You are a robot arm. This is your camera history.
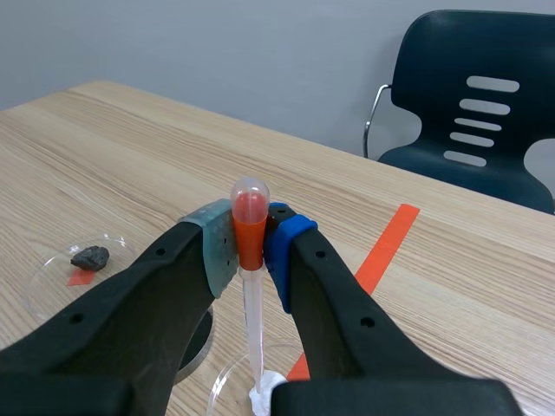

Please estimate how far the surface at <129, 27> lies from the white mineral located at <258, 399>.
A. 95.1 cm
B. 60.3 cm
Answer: A.
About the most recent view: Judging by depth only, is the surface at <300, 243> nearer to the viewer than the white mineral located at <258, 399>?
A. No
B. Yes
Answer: B.
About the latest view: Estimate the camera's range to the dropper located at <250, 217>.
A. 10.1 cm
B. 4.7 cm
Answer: A.
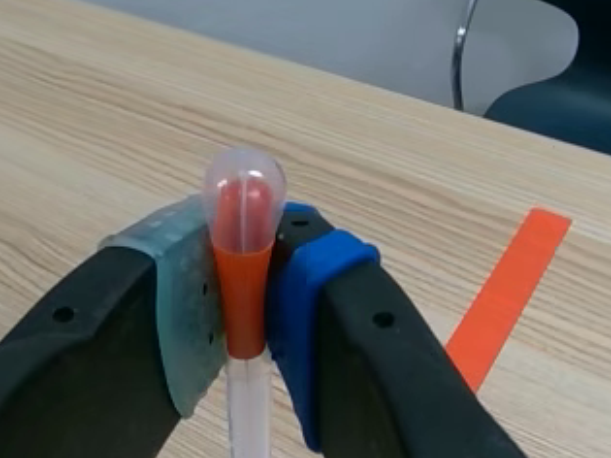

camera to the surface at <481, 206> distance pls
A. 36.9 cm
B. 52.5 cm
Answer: A.
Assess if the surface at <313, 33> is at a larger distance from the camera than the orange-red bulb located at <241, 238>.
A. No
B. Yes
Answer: B.
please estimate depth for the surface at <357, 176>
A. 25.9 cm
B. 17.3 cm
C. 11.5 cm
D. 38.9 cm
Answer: D.
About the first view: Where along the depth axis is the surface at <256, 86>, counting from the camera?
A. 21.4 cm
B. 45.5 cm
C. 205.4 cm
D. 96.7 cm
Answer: D.
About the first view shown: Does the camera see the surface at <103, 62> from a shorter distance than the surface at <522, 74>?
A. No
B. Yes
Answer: A.
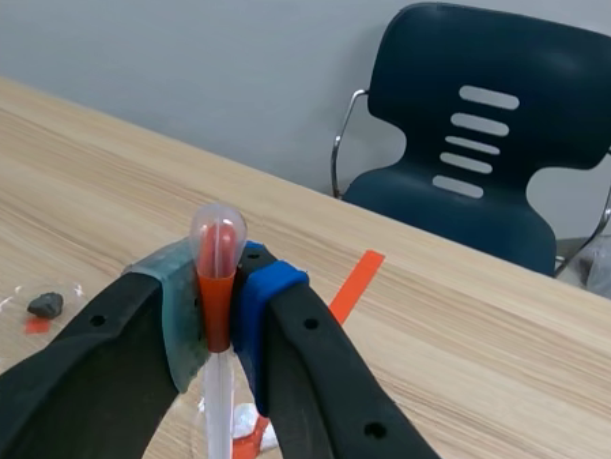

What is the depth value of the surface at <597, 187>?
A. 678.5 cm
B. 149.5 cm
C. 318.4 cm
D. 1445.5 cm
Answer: B.
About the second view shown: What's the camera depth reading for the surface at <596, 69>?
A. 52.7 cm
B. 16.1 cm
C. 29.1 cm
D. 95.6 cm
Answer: D.
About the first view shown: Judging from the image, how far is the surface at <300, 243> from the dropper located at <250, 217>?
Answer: 1.9 cm
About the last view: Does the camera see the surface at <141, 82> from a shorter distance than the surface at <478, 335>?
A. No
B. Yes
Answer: A.
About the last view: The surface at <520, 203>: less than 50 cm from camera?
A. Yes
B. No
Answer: B.
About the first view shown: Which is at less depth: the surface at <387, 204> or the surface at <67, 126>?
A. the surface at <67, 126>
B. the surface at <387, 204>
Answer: B.
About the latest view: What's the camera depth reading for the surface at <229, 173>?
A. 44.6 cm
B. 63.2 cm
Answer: B.
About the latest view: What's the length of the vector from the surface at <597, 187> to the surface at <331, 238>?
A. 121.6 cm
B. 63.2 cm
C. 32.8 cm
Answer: A.
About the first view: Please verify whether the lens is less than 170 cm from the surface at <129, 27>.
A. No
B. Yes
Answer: B.
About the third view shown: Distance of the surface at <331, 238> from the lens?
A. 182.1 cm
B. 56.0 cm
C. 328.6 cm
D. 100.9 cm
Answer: B.
